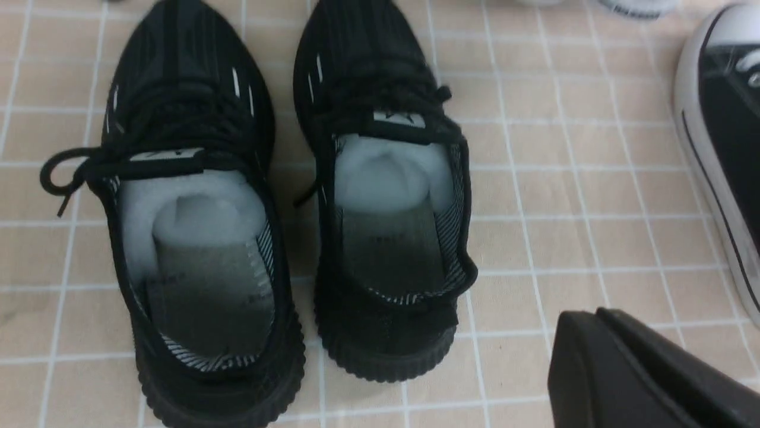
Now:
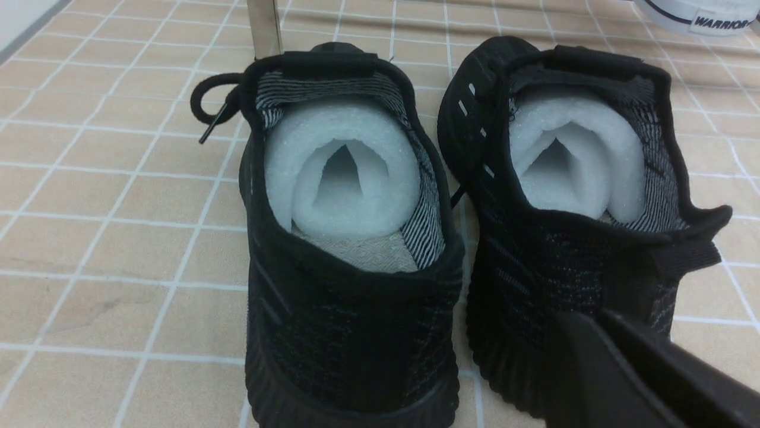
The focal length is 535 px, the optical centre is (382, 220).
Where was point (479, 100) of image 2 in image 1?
[322, 96]
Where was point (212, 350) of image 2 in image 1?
[107, 347]
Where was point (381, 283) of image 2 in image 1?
[219, 380]
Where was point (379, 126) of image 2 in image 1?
[222, 183]
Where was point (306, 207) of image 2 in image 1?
[168, 228]
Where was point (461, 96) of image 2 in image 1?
[310, 68]
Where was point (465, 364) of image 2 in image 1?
[312, 336]
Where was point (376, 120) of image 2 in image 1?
[218, 180]
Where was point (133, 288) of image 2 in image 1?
[26, 296]
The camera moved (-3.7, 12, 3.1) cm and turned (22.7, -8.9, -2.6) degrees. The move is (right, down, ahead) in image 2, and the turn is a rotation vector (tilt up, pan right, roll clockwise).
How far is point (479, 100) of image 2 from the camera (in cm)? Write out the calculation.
Match in image 1: (322, 96)
Lens distortion: small
Corrected for the turn = (322, 96) rotated by (-22.7, 8.9, 2.6) degrees = (407, 311)
Disparity in y = 311 - 100 = 211 px
Pixels from centre = 311 - 220 = 91 px
Depth = (focal length * move down - pixels from centre * move ahead) / disparity = (535 * 12 - 91 * 3.1) / 211 = (6420 - 282.1) / 211 = 6137.9 / 211 = 29.1 cm
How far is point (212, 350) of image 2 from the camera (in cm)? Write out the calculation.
Match in image 1: (107, 347)
Lens distortion: small
Corrected for the turn = (107, 347) rotated by (-22.7, 8.9, 2.6) degrees = (155, 575)
Disparity in y = 575 - 350 = 225 px
Pixels from centre = 575 - 220 = 355 px
Depth = (focal length * move down - pixels from centre * move ahead) / disparity = (535 * 12 - 355 * 3.1) / 225 = (6420 - 1100.5) / 225 = 5319.5 / 225 = 23.6 cm
